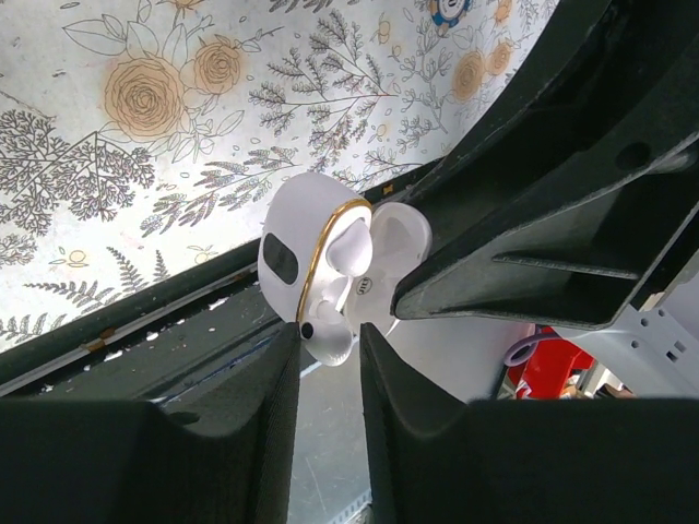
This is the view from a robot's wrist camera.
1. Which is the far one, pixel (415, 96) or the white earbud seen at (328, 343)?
pixel (415, 96)
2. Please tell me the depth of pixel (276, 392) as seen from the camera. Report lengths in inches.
3.5 inches
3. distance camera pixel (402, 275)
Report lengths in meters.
0.152 meters
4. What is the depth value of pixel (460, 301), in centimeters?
15.7 centimeters
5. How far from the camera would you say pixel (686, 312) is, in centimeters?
62.5 centimeters
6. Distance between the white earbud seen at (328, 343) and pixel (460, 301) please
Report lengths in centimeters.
4.6 centimeters
